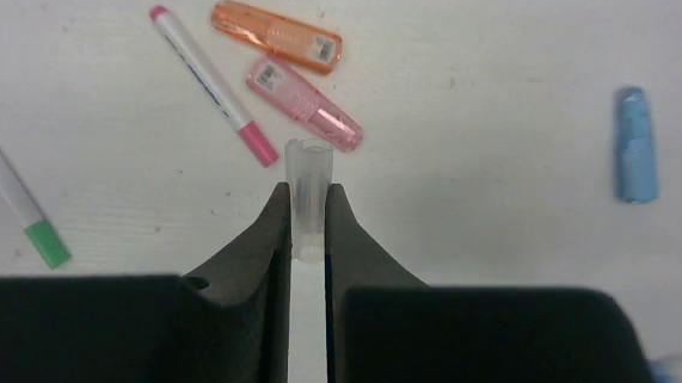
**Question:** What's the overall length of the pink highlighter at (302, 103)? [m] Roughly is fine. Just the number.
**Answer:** 0.08

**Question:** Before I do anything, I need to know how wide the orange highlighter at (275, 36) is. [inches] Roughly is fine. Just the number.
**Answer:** 1

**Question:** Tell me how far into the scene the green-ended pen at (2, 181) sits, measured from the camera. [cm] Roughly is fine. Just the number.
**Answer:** 28

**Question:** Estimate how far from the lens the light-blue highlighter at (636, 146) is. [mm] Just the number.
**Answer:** 333

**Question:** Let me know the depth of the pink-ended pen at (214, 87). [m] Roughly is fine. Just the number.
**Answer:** 0.29

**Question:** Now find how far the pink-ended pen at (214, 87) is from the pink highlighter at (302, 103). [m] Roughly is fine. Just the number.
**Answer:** 0.06

